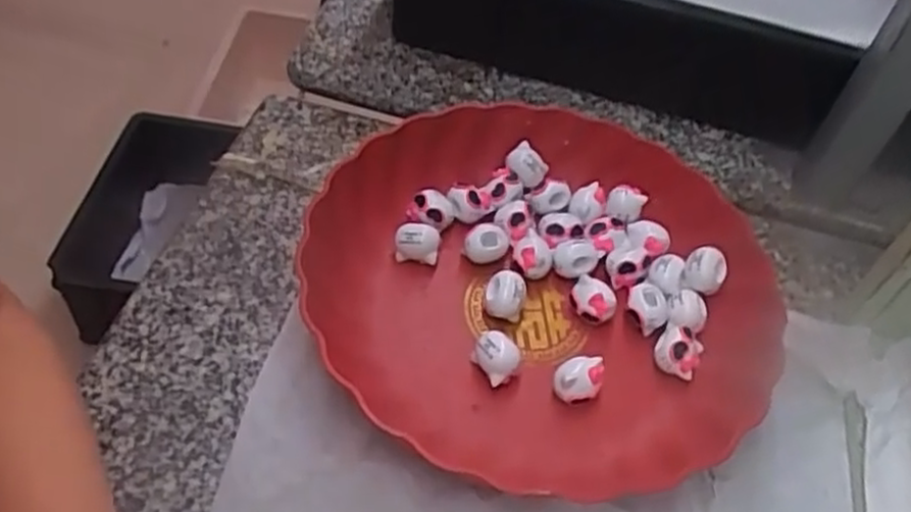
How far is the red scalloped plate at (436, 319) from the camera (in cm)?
42.1
